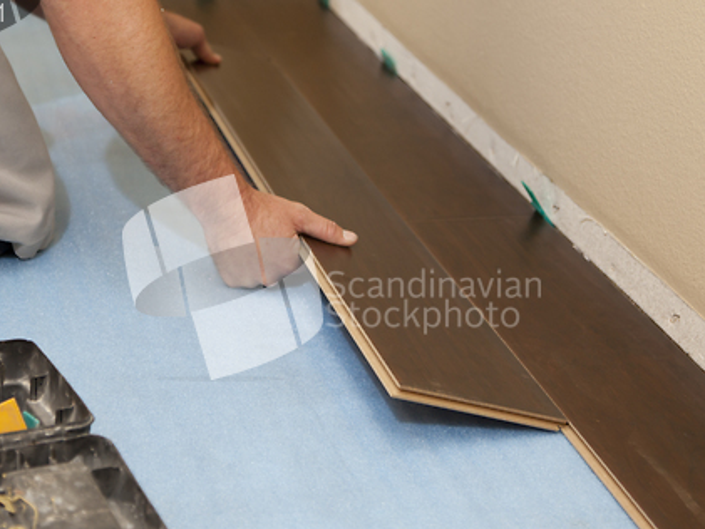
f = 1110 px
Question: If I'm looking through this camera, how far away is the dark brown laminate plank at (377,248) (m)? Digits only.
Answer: 1.42

